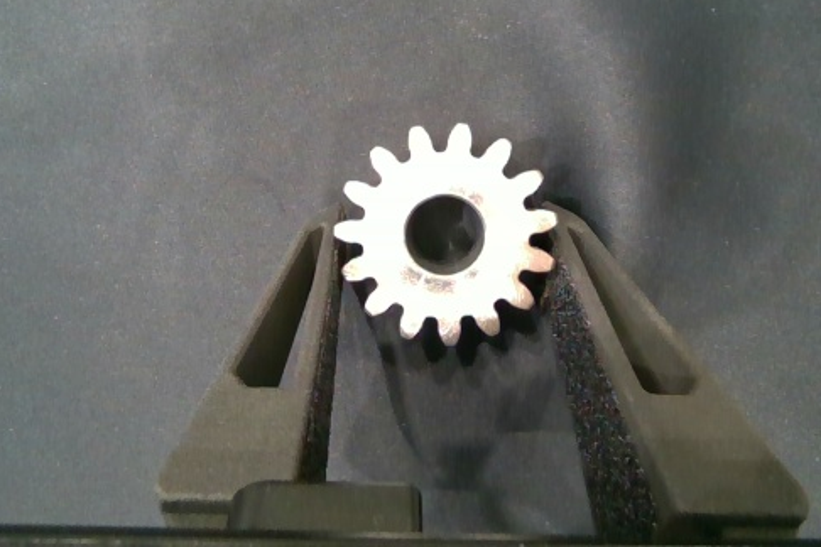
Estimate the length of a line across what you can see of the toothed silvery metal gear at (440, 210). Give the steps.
Actual size ≈ 3.8 cm
Edge pixels: (420, 127), (467, 316)
Size in pixels = √((467 − 420)² + (316 − 127)²) = 195 px
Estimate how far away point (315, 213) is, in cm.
12.6
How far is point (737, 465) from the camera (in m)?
0.07
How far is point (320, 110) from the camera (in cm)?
12.4
